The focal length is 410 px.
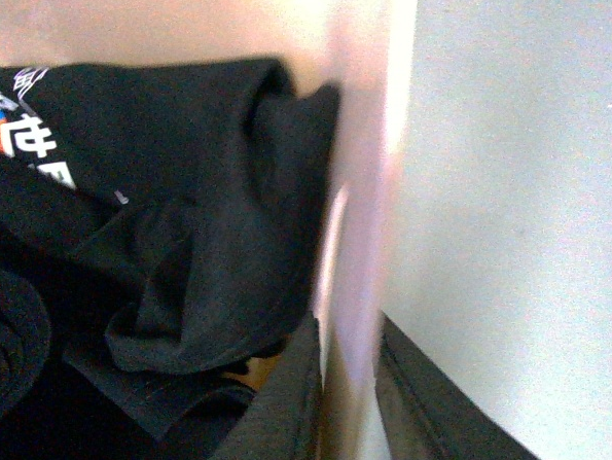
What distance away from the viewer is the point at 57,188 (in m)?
0.25

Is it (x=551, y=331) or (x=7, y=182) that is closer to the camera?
(x=7, y=182)

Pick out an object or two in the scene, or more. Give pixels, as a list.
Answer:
- black garment [199,214]
- hamper wall [369,163]

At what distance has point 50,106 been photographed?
239mm

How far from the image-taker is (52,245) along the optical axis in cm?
24.7

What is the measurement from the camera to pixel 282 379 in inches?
3.04

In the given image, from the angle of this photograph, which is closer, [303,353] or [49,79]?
[303,353]

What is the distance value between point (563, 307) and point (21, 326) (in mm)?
375

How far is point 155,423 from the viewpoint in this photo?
0.17 metres

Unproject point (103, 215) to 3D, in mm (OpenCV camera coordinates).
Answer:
(-127, -9, 254)

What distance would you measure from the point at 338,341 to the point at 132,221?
193mm

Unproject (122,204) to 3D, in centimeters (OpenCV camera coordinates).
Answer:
(-11.2, -1.6, 24.9)

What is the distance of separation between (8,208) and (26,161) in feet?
0.10

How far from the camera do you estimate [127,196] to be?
245mm

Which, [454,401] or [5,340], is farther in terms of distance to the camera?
[5,340]

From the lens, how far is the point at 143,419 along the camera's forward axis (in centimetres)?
17.5

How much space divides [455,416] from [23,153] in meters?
0.28

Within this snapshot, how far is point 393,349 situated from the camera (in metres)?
0.08
